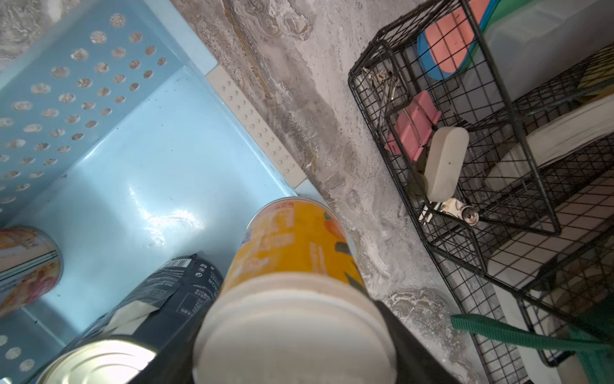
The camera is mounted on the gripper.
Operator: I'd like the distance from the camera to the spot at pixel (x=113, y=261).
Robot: 20.6 centimetres.
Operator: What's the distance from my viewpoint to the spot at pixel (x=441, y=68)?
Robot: 19.3 centimetres.
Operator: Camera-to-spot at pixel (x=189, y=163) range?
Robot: 20.4 centimetres.
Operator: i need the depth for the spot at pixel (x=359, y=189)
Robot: 22.2 centimetres.
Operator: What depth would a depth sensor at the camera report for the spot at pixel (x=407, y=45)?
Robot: 21.0 centimetres.
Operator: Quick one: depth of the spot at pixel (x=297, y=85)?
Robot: 20.8 centimetres.
